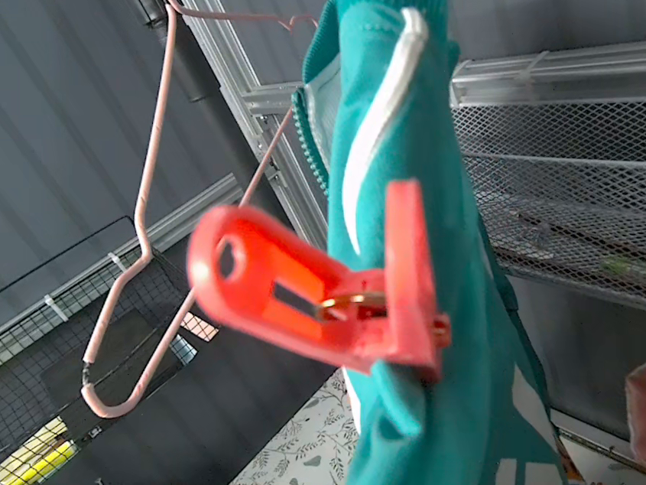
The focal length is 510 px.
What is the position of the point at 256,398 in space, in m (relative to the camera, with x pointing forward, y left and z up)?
(0.931, 0.108, -0.254)

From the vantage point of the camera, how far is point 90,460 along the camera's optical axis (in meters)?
0.804

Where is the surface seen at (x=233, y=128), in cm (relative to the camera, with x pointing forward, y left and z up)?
(40.7, 6.3, 8.0)

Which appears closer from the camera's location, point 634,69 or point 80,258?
point 634,69

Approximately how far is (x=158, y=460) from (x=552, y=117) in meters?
0.754

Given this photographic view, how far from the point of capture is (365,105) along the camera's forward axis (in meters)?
0.112

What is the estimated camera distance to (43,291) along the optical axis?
73.5 cm

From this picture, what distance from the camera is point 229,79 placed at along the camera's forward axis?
81.1 centimetres

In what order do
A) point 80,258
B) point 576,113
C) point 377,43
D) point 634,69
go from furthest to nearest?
point 80,258
point 576,113
point 634,69
point 377,43

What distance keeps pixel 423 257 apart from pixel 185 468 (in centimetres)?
89.5

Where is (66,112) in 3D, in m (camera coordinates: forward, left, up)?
(0.725, 0.317, 0.155)

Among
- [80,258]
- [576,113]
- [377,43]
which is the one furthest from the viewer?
[80,258]

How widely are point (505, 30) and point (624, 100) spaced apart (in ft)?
0.419

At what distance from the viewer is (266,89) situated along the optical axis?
0.784 metres

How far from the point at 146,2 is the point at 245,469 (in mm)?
706

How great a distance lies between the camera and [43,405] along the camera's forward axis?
0.709m

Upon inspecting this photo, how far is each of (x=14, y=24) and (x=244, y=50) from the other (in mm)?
273

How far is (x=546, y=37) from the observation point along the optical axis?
0.397 metres

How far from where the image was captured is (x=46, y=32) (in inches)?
27.65

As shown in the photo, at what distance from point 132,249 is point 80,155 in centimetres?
13.0

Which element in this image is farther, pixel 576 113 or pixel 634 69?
pixel 576 113

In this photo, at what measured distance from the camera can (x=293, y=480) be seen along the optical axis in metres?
0.806
